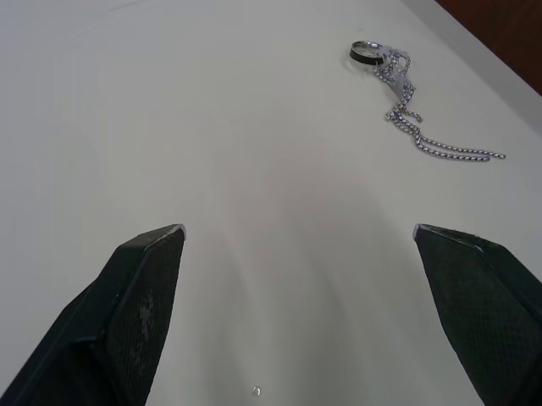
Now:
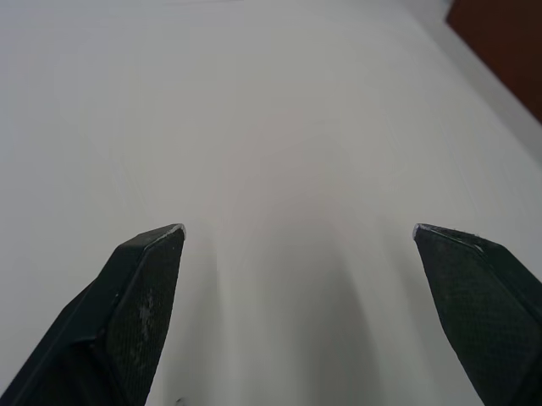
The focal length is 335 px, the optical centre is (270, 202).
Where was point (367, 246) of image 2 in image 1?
[379, 215]
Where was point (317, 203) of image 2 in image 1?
[325, 185]
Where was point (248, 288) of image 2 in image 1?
[287, 278]
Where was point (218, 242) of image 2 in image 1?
[248, 242]
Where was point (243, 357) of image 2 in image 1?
[299, 337]
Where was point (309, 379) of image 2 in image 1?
[357, 341]
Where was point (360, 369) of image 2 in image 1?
[397, 322]
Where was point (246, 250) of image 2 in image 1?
[275, 244]
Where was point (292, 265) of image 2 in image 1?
[319, 247]
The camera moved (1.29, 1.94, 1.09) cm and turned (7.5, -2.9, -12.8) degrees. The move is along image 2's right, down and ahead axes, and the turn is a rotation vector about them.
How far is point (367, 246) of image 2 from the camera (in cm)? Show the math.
In image 1: (379, 215)
Lens distortion: small
With the camera's turn undone = (379, 215) rotated by (-7.5, 2.9, 12.8) degrees = (389, 287)
Shift in y = 287 - 246 = 41 px
Pixels from centre = 287 - 202 = 85 px
Depth = (focal length * move down - pixels from centre * move ahead) / shift = (335 * 1.94 - 85 * 1.09) / 41 = (649.9 - 92.65) / 41 = 557.25 / 41 = 13.6 cm
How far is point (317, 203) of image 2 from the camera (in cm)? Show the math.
In image 1: (325, 185)
Lens distortion: small
With the camera's turn undone = (325, 185) rotated by (-7.5, 2.9, 12.8) degrees = (340, 243)
Shift in y = 243 - 203 = 40 px
Pixels from centre = 243 - 202 = 41 px
Depth = (focal length * move down - pixels from centre * move ahead) / shift = (335 * 1.94 - 41 * 1.09) / 40 = (649.9 - 44.69) / 40 = 605.21 / 40 = 15.1 cm
